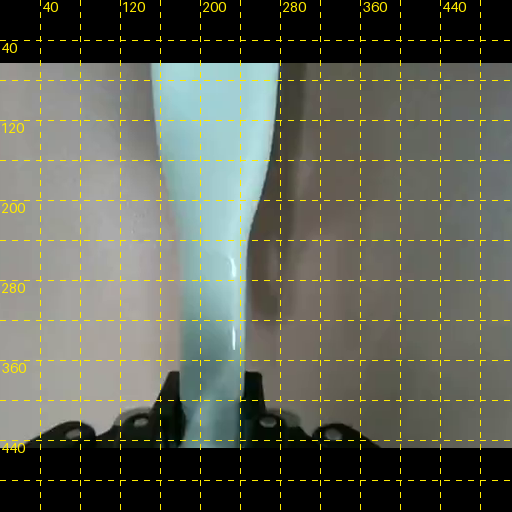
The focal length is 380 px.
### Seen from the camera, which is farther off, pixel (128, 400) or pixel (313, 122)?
pixel (128, 400)

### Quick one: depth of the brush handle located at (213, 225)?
about 5.0 in

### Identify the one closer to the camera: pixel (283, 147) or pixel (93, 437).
pixel (93, 437)

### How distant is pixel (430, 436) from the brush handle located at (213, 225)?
about 9.8 in

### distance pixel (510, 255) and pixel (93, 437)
about 8.5 in

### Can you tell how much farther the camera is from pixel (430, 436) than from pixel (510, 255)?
about 2.7 in

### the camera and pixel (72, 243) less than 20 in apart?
yep

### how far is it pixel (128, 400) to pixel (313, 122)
about 8.5 in

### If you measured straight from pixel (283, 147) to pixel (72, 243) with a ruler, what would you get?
about 4.8 in

